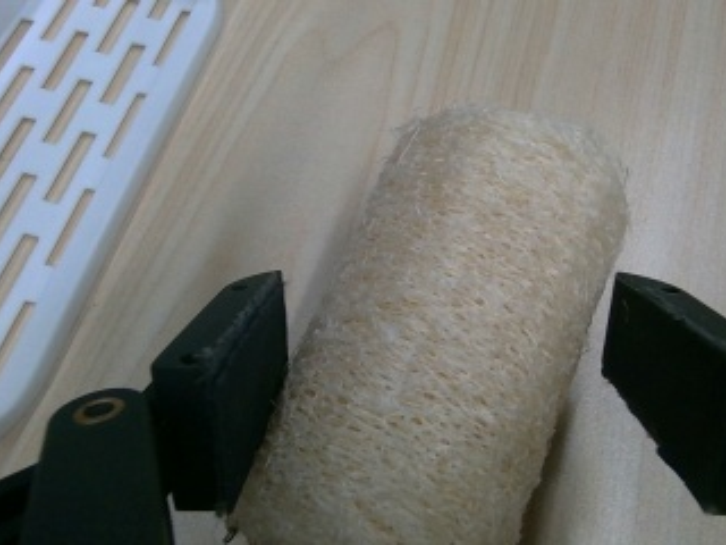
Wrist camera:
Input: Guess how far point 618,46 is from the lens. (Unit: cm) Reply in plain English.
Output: The depth at point 618,46 is 14.6 centimeters.
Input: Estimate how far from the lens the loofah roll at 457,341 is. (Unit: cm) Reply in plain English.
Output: The range from the camera to the loofah roll at 457,341 is 7.1 centimeters.
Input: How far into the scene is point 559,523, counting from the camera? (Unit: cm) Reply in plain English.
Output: The picture puts point 559,523 at a depth of 10.5 centimeters.
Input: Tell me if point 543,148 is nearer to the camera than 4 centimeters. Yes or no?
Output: No
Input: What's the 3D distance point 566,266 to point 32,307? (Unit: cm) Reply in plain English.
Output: The distance of point 566,266 from point 32,307 is about 12.3 centimeters.
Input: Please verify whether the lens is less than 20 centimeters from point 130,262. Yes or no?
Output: Yes
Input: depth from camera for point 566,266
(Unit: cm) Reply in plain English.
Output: In camera coordinates, point 566,266 has a depth of 7.7 centimeters.
